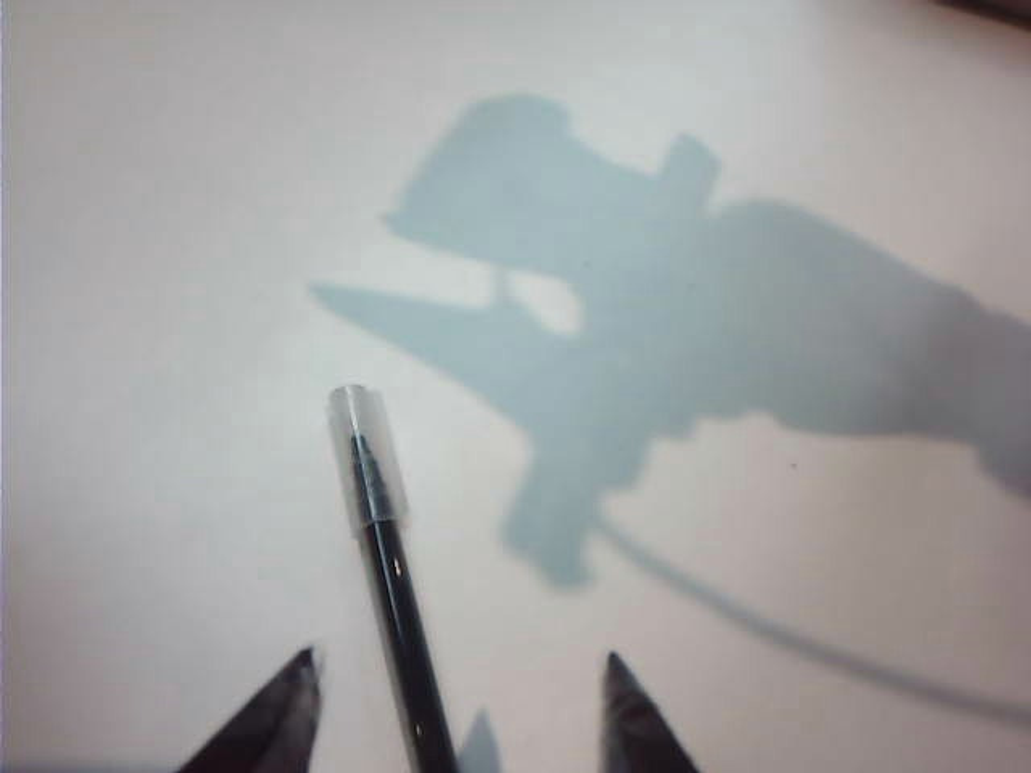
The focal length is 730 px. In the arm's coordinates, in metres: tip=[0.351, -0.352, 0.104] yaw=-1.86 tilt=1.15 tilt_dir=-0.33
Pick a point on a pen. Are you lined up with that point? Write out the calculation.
Pen: pixel (371, 474)
Where the gripper would land if lowered straight down: (446, 765)
Offset right in the image ≈ -0.023 m
Offset up in the image ≈ 0.061 m
Image right, in the arm's axes = (cos(yaw), sin(yaw)) = (cos(-1.86), sin(-1.86)) = (-0.285, -0.958)
Image up, in the arm's axes = (-sin(yaw), cos(yaw)) = (0.958, -0.285)
Move = offset right · image right + offset up · image up = -0.023 · (-0.285, -0.958) + 0.061 · (0.958, -0.285) = (0.065, 0.005) m
New position = tip + move = (0.351, -0.352) + (0.065, 0.005) = (0.416, -0.347) m
Distance to move = √(0.065² + 0.005²) = 0.065 m
Lined up (within 0.02 m)? 0.065 ≥ 0.02, so no
